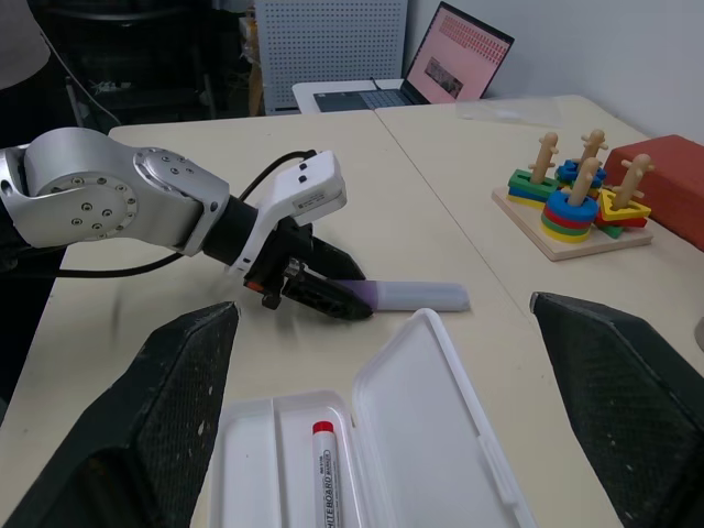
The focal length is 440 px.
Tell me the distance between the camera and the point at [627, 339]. 71 mm
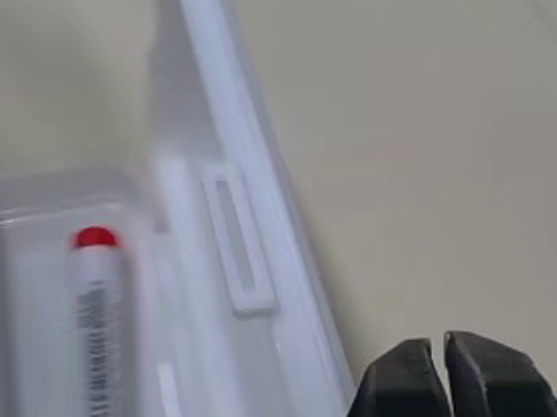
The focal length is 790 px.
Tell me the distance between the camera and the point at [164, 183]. 243 mm
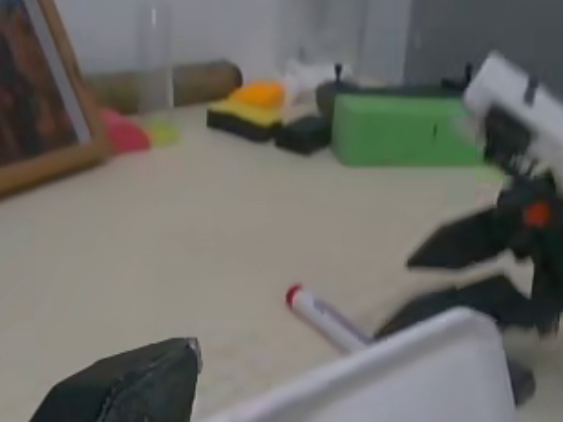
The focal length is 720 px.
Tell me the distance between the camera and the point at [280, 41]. 865 mm
